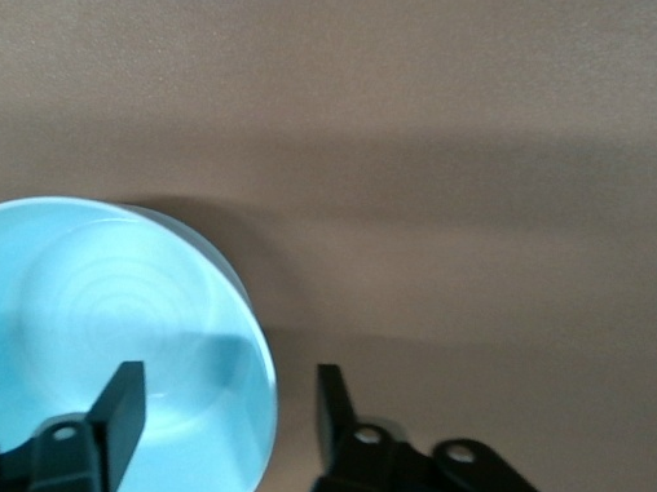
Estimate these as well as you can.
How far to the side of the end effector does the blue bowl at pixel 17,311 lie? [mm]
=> left by 79
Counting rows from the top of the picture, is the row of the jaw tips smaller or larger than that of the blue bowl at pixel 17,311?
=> larger
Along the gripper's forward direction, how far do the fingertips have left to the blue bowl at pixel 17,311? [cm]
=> 2.0
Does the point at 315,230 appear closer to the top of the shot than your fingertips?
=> yes
